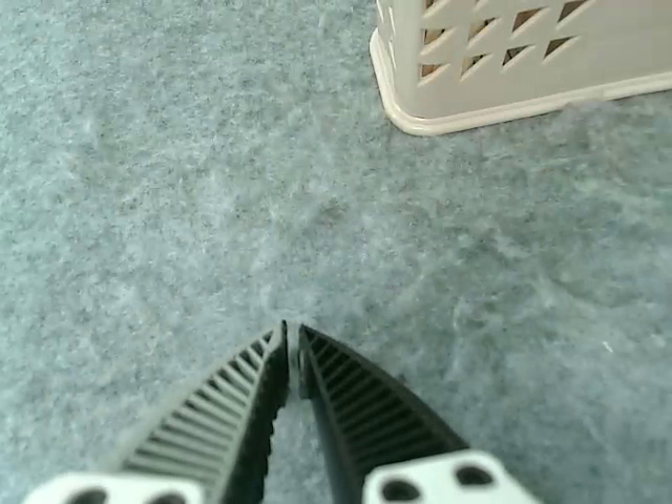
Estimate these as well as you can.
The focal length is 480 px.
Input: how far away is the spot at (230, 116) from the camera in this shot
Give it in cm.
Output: 19.3
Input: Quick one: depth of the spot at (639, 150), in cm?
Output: 16.6
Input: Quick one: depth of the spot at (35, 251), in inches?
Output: 7.0
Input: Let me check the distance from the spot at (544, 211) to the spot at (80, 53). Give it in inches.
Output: 8.2
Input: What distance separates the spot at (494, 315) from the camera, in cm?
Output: 15.1
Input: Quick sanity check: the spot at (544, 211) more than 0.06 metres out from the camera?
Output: yep
